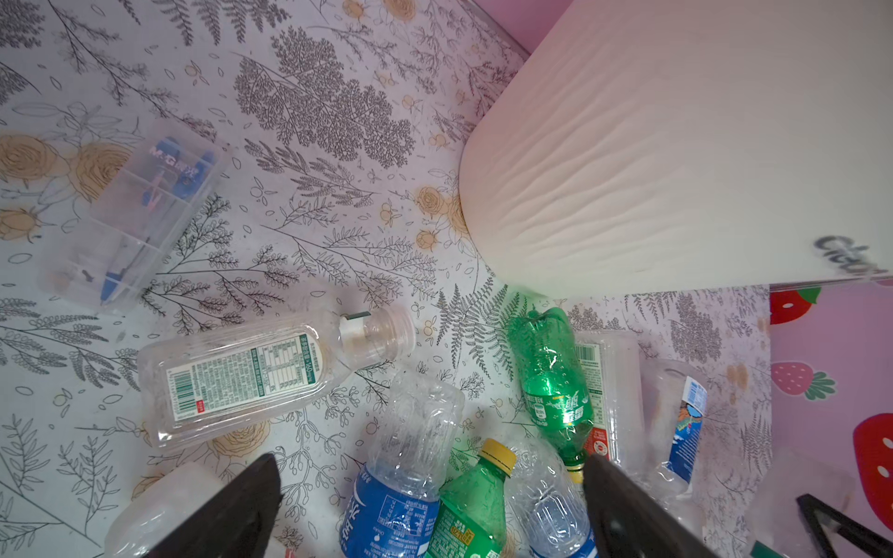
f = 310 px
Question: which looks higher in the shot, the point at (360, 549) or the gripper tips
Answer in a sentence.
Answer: In the shot, the gripper tips appear higher than the point at (360, 549).

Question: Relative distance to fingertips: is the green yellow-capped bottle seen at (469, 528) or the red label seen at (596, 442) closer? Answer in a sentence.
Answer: It's the green yellow-capped bottle.

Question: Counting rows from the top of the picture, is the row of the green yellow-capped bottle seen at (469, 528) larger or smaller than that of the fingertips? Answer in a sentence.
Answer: The row number is larger for the green yellow-capped bottle seen at (469, 528).

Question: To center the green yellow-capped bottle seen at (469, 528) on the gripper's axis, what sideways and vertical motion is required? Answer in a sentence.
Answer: Move 1.1 inches to the right and 6.6 inches down.

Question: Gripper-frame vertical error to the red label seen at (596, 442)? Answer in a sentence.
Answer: The up/down move of the end effector in its own frame that lines it up with the red label seen at (596, 442) is 7.2 inches down.

